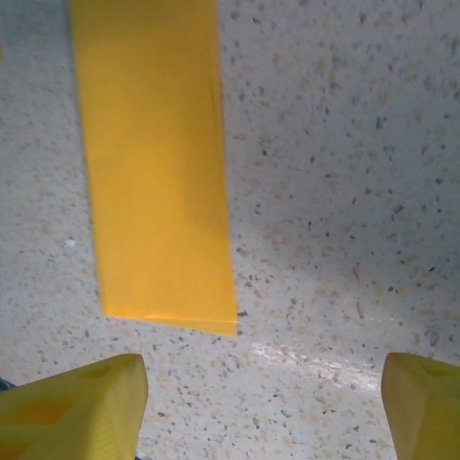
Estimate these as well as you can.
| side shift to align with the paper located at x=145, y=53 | left by 6.0cm |
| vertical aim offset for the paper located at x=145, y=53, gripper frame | up by 7.1cm |
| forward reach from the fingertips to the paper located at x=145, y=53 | 14.3cm |
